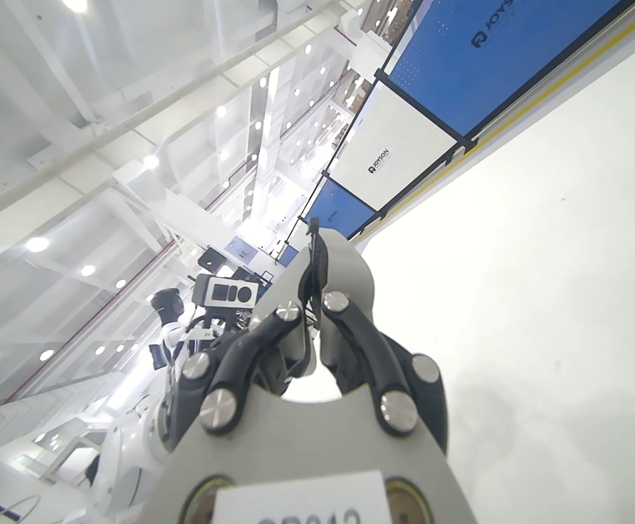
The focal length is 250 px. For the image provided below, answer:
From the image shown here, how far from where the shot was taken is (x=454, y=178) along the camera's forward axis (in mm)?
2054

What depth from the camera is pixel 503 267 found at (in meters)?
0.259

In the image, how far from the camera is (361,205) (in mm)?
3370

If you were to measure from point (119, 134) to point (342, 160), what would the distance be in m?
5.365

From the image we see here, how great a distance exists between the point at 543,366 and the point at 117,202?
7.579m

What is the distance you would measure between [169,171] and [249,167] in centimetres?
266.3

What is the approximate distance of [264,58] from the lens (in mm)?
6491

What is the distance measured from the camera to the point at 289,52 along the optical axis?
6.770 meters

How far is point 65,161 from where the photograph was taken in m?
4.444

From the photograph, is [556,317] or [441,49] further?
[441,49]

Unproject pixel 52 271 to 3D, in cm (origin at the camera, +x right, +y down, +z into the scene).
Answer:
(-599.0, 20.1, 522.8)

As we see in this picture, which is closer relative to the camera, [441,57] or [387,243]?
[387,243]

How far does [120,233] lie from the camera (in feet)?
20.551

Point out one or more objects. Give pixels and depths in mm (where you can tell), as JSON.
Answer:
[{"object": "white panel", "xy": [396, 154], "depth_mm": 2540}, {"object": "black zip tie", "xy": [313, 228]}, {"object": "blue panel", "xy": [501, 55], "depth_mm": 1604}, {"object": "white table", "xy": [525, 298], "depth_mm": 217}]

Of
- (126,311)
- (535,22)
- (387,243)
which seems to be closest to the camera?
(387,243)

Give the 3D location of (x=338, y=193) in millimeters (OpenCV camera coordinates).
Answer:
(339, -1004, 3362)

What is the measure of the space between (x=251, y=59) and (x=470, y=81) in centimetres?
708.1

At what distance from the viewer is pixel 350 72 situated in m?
7.840
